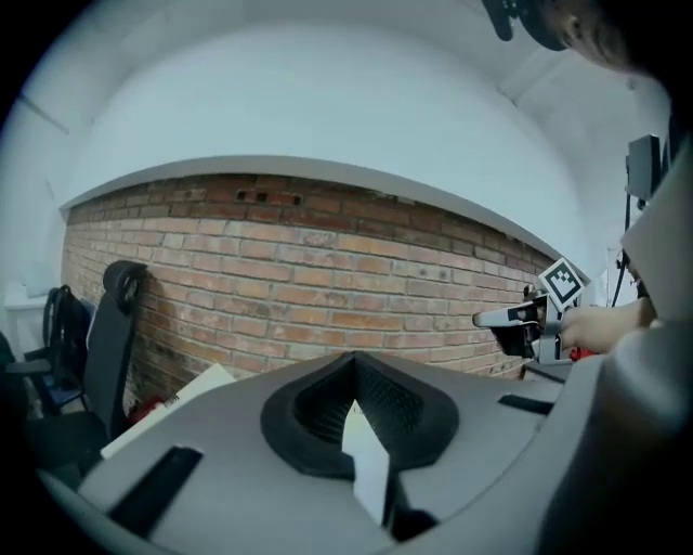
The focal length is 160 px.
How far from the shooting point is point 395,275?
525 millimetres

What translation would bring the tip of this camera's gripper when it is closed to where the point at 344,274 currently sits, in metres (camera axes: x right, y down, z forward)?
(-0.019, -0.053, 0.392)

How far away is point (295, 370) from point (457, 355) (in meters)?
0.714

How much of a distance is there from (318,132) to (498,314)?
22.51 inches

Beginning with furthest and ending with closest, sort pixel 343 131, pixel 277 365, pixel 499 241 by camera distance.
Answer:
pixel 499 241 > pixel 277 365 > pixel 343 131

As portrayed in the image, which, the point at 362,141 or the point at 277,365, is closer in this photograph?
the point at 362,141

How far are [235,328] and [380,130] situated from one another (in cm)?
74.7

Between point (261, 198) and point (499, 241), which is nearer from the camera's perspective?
point (261, 198)

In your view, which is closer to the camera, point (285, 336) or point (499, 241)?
point (285, 336)

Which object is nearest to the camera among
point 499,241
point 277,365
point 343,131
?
point 343,131

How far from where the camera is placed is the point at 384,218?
1.726 feet

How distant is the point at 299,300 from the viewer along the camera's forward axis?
0.480 metres

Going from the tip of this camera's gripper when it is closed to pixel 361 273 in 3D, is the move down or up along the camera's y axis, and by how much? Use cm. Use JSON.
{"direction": "up", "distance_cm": 5.6}

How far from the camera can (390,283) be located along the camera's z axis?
52.1 cm

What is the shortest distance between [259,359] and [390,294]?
475 millimetres

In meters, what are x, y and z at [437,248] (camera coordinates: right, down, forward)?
(0.327, -0.095, 0.551)

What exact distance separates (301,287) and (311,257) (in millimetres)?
97

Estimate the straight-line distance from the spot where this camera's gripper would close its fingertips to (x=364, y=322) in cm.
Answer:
40.8

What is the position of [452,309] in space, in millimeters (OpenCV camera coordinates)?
(390, 132, 551)

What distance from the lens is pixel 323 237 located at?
497 mm

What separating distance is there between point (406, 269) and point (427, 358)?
0.338m

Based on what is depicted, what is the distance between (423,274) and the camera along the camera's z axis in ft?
1.769

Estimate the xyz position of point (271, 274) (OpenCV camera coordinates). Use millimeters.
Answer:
(-235, 1, 471)

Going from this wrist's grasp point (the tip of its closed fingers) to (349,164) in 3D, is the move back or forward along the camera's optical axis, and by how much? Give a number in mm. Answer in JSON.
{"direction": "forward", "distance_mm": 256}

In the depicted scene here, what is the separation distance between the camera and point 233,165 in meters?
0.371

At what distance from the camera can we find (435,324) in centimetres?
53.8

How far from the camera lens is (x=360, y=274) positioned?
508mm
